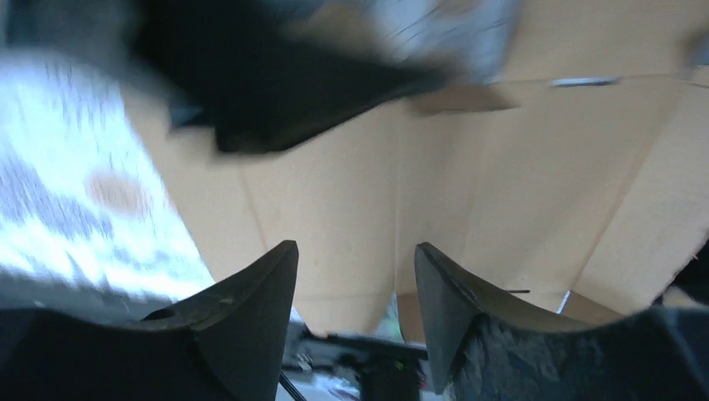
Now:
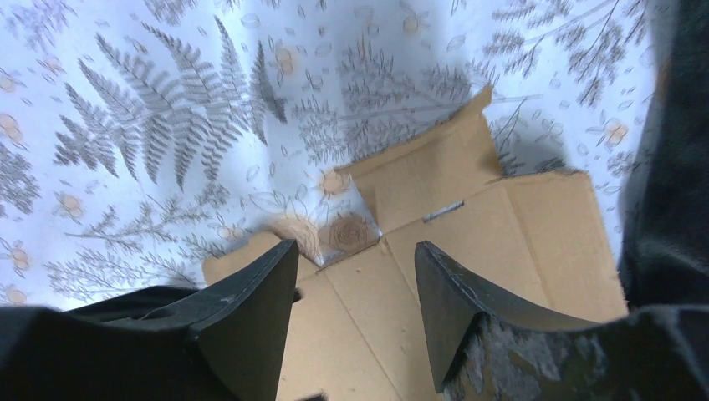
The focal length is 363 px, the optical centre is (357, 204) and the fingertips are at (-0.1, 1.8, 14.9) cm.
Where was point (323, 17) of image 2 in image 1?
out of view
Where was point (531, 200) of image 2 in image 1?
[691, 111]
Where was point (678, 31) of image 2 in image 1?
out of view
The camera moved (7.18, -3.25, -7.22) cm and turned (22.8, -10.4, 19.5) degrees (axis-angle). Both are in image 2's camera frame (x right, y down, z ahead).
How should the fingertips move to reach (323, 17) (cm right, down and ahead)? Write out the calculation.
Match in image 1: out of view, so can't triangulate
Depth by eye ~ 21.1 cm
Right of the camera = (x - centre x) * depth / focal length = (323 - 357) * 21.1 / 363 = -2.0 cm
Down from the camera = (y - centre y) * depth / focal length = (17 - 204) * 21.1 / 363 = -10.9 cm
Offset = (right, down, depth) - fingertips = (-2.0, -10.9, 21.1) - (-0.1, 1.8, 14.9) = (-1.9, -12.7, 6.2) cm
Between the fingers? no
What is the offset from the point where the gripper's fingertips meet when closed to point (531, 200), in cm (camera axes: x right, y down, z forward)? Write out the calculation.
Match in image 1: (691, 111)
Lens distortion: small
Corrected for the turn = (691, 111) rotated by (-22.8, 10.4, -19.5) degrees = (762, 123)
Disparity in x = 762 - 531 = 231 px
Pixels from centre = 762 - 357 = 405 px
Depth = (focal length * move right - pixels from centre * move ahead) / disparity = (363 * 7.18 - 405 * (-7.22)) / 231 = (2606.34 - (-2924.1)) / 231 = 5530.44 / 231 = 23.9 cm
Right of the camera = (x - centre x) * depth / focal length = (531 - 357) * 23.9 / 363 = 11.5 cm
Down from the camera = (y - centre y) * depth / focal length = (200 - 204) * 23.9 / 363 = -0.3 cm
Offset = (right, down, depth) - fingertips = (11.5, -0.3, 23.9) - (-0.1, 1.8, 14.9) = (11.6, -2.1, 9.0) cm
Between the fingers? no
